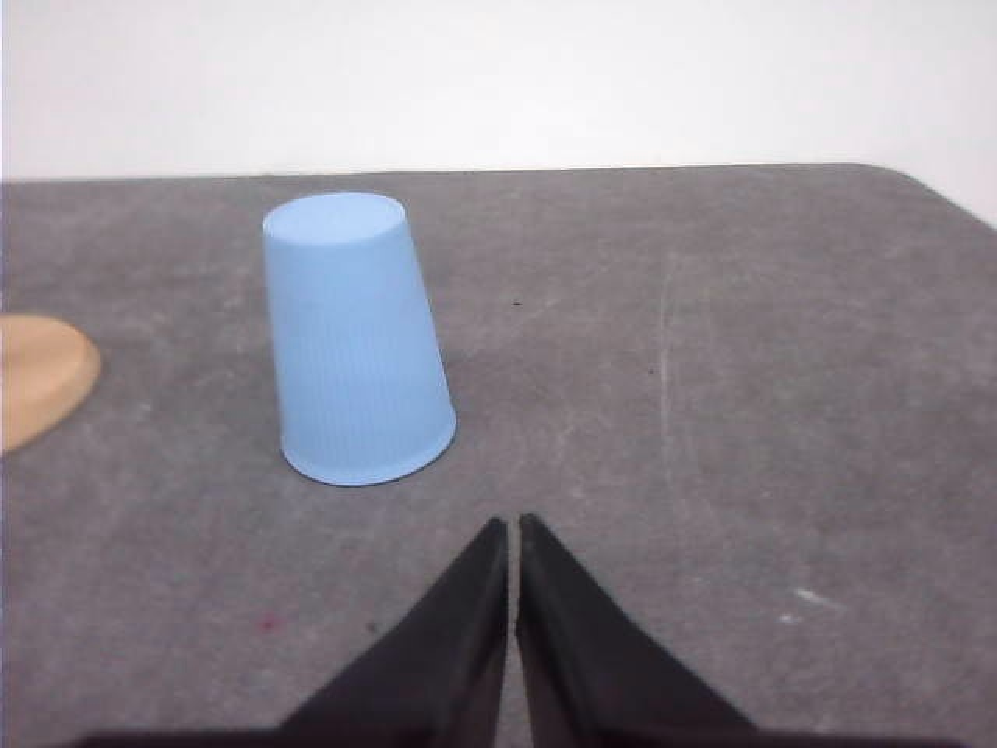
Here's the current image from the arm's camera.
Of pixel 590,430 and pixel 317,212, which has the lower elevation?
pixel 590,430
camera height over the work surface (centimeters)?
20.8 centimetres
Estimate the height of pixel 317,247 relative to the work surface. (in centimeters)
10.6 centimetres
